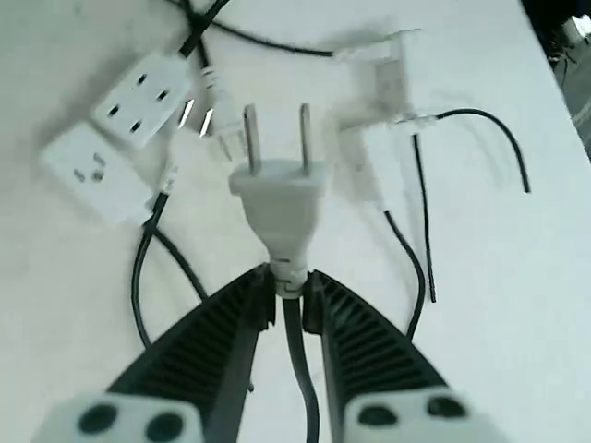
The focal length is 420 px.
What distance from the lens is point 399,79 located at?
27.9cm

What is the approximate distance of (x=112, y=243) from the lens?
0.729 ft

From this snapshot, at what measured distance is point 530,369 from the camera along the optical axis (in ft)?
1.259

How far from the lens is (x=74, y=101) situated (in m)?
0.210

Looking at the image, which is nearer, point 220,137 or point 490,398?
point 220,137

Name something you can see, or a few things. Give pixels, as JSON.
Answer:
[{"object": "white two-prong plug", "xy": [278, 197]}, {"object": "plug cord", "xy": [300, 370]}]

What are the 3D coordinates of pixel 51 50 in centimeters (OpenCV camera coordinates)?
(-12.4, -8.4, 20.4)

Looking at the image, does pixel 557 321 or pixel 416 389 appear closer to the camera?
pixel 416 389

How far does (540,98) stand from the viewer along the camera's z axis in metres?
0.356

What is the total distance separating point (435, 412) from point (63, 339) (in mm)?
208

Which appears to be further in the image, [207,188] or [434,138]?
[434,138]

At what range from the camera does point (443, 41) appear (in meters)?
0.308

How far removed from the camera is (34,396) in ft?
0.698

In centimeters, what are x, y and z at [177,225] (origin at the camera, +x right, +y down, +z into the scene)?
(-7.2, 0.2, 23.5)

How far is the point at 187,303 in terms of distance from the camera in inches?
9.53

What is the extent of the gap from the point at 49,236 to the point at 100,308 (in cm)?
4.5

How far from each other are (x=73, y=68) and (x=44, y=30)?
0.069 ft

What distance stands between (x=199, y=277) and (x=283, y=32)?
156 mm
